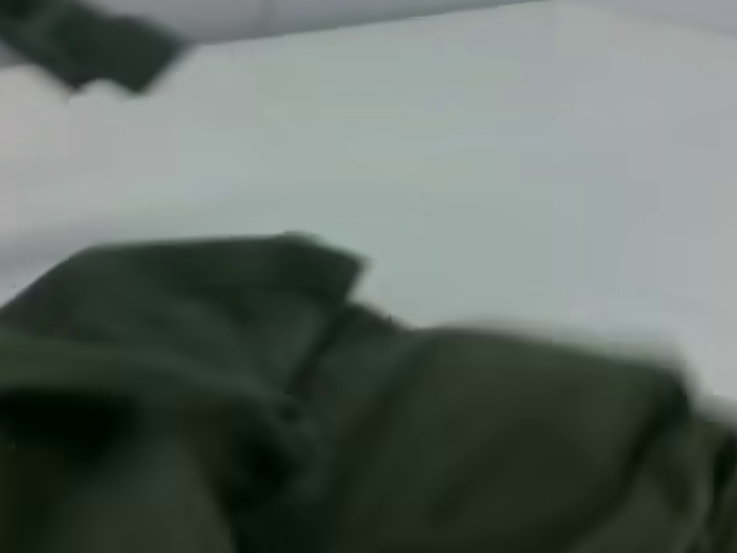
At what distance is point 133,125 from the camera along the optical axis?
716 mm

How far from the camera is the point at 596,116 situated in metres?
0.792

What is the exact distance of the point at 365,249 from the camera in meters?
0.533

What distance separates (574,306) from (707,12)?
72.4 centimetres

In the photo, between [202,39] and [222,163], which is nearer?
[222,163]

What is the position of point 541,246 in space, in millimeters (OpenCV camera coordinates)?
(93, -16, 547)

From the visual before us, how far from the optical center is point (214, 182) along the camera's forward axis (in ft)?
2.032

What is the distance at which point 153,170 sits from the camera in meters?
0.632

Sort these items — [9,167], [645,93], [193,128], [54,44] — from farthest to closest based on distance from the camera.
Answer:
[645,93] > [193,128] > [9,167] > [54,44]

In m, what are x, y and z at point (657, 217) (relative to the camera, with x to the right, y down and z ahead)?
(0.167, -0.034, 0.595)

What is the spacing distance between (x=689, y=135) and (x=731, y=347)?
34.2cm

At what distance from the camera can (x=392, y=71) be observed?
89.6 cm

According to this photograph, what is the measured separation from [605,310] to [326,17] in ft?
2.147

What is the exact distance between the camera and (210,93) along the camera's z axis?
2.630ft

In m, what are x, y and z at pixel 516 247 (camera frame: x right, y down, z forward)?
(0.079, -0.015, 0.544)

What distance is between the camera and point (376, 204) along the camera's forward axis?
599 mm

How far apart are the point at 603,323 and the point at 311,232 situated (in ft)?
0.558

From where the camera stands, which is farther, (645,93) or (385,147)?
(645,93)

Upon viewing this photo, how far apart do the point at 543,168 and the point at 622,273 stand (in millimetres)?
168

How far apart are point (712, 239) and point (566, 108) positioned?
269mm

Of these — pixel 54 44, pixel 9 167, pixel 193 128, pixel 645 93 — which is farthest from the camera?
pixel 645 93

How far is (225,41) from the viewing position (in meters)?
0.984

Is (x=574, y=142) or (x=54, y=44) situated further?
(x=574, y=142)
